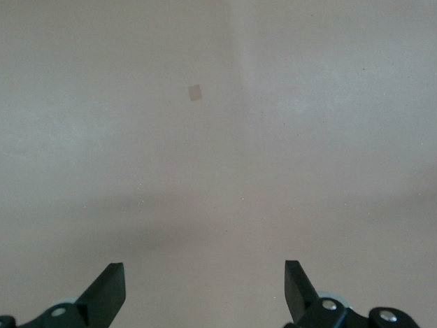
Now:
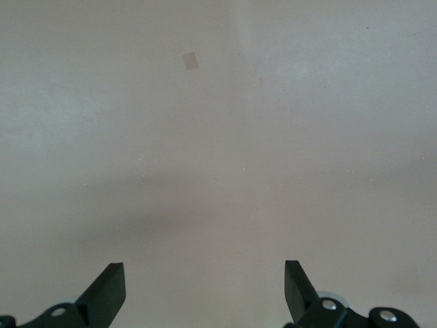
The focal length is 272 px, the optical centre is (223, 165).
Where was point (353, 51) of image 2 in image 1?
[350, 89]
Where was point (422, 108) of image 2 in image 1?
[417, 145]
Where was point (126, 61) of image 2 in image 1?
[134, 91]
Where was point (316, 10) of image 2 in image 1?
[315, 51]
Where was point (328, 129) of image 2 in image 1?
[326, 162]
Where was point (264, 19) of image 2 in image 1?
[267, 57]
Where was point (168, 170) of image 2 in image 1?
[168, 196]
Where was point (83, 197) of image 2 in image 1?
[82, 220]
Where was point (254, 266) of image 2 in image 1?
[250, 298]
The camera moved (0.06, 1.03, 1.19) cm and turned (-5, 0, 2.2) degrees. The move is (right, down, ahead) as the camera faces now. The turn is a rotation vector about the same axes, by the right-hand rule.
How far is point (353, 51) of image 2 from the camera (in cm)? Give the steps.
In image 1: (350, 89)
Lens distortion: small
Without the rotation = (350, 89) rotated by (5, 0, -2.2) degrees = (350, 58)
Parallax in y = 58 - 51 = 7 px, too small to triangulate
Estimated depth ≈ 52.4 cm
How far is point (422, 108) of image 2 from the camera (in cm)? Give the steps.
In image 1: (417, 145)
Lens distortion: small
Without the rotation = (417, 145) rotated by (5, 0, -2.2) degrees = (418, 113)
Parallax in y = 113 - 108 = 5 px, too small to triangulate
Estimated depth ≈ 54.3 cm
